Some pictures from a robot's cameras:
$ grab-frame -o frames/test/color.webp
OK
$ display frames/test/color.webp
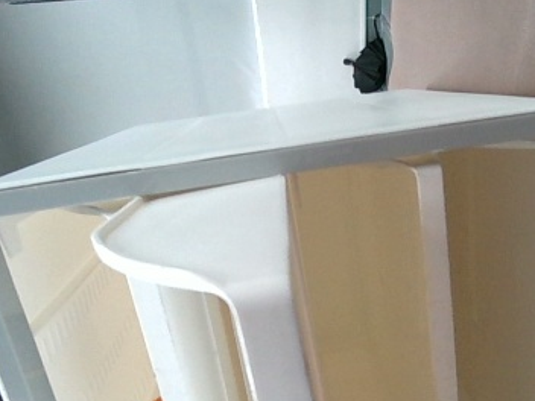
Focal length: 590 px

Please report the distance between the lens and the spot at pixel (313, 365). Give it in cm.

12.7

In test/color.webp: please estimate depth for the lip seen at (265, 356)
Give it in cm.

12.4

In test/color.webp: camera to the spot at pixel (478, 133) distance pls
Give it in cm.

25.0

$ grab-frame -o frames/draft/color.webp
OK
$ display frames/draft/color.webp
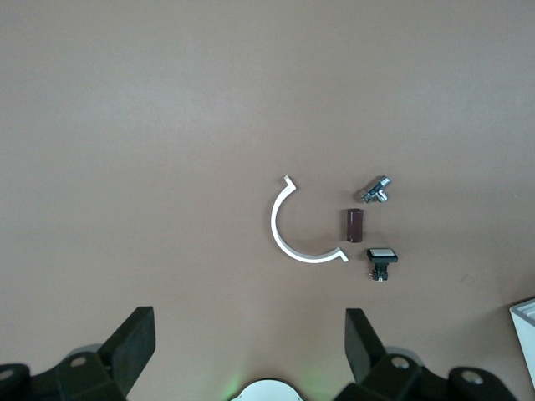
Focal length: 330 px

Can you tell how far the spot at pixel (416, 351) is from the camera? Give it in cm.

68.3

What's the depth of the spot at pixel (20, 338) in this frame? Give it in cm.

70.3

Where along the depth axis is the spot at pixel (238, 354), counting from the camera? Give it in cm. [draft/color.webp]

69.7

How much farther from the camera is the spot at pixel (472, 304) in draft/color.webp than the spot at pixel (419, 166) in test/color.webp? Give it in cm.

40.0

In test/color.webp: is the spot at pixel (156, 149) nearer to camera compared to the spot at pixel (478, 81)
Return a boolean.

true

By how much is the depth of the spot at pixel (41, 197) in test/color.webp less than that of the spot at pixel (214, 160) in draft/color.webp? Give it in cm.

35.7

